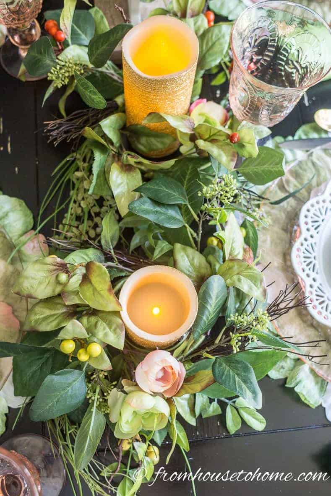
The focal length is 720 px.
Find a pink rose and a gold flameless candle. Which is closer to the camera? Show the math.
Pink rose: at (160, 373), depth ~ 66.9 cm
Gold flameless candle: at (159, 72), depth ~ 80.2 cm
Comparison: 66.9 < 80.2
Closer: pink rose
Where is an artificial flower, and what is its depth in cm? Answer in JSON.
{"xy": [136, 412], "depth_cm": 67.9}
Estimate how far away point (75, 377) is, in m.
0.686
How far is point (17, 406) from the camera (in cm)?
79.2
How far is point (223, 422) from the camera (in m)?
0.806
